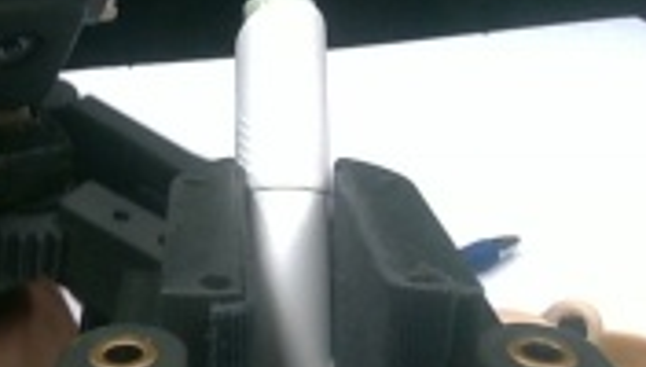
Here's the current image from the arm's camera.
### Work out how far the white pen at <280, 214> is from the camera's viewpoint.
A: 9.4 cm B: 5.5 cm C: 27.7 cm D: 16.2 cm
A

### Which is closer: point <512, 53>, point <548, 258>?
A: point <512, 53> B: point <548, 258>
B

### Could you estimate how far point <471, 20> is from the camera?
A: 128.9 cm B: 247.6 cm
A

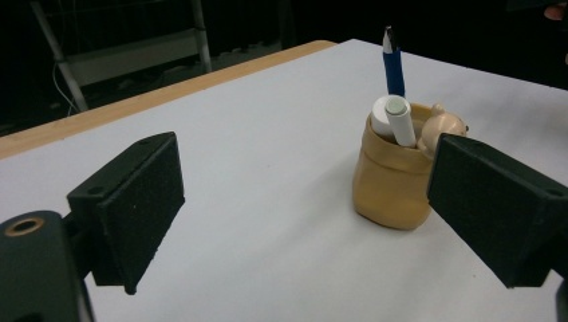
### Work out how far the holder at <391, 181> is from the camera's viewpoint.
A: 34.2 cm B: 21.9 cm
B

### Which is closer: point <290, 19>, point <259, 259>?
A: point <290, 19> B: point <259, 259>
B

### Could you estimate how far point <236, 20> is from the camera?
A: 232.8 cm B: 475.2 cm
A

